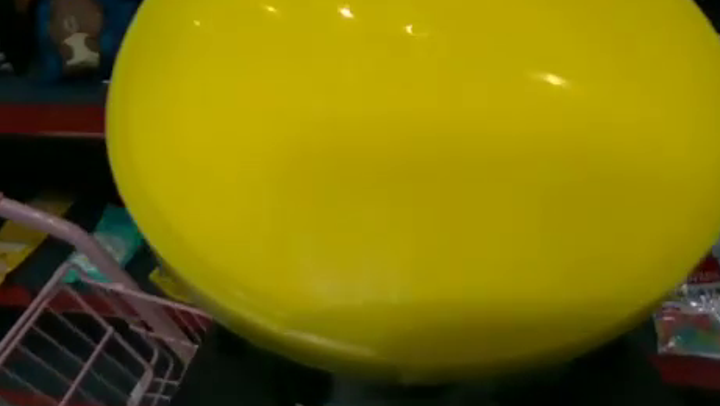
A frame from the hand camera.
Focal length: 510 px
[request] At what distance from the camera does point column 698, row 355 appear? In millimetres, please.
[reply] 735 millimetres.
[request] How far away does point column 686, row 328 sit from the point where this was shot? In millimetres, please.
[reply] 759 millimetres.
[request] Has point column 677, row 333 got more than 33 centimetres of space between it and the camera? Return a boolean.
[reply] True
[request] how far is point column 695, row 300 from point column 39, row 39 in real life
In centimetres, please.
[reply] 107.1 centimetres.
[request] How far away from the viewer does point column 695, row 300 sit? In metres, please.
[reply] 0.781 metres.
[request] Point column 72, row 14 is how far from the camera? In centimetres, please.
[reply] 73.6 centimetres.
